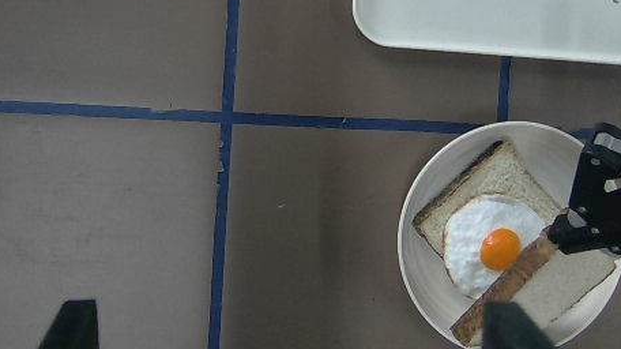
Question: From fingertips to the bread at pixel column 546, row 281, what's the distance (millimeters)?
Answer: About 351 mm

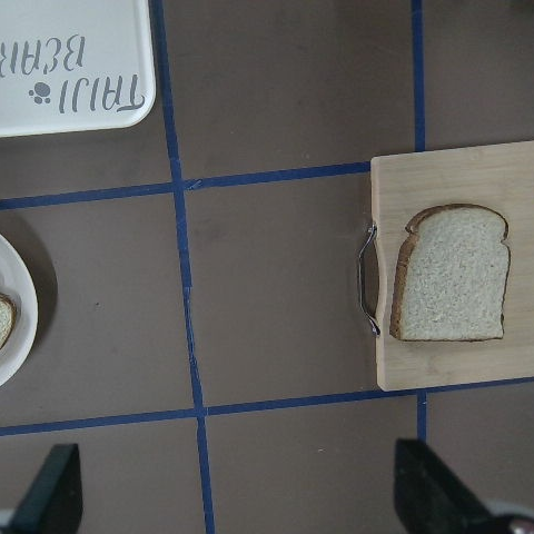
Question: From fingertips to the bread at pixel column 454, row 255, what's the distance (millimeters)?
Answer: About 412 mm

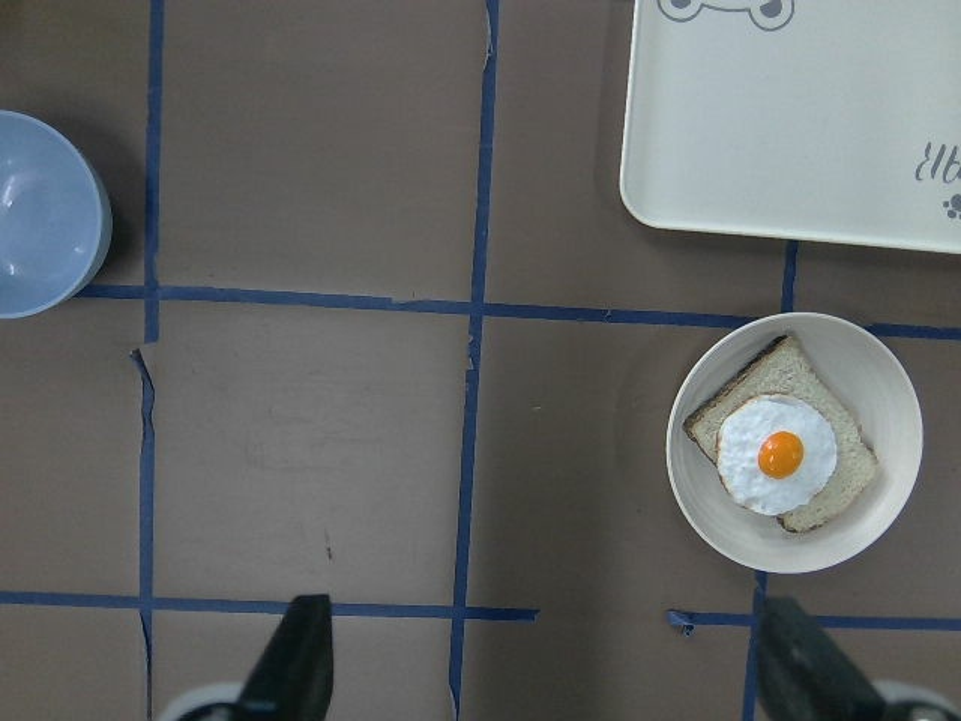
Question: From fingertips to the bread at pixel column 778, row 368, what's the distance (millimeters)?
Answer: About 423 mm

